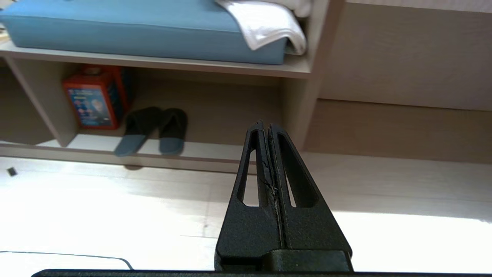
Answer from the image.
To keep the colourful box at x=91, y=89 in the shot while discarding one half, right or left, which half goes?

right

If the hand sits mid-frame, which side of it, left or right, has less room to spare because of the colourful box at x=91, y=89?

left

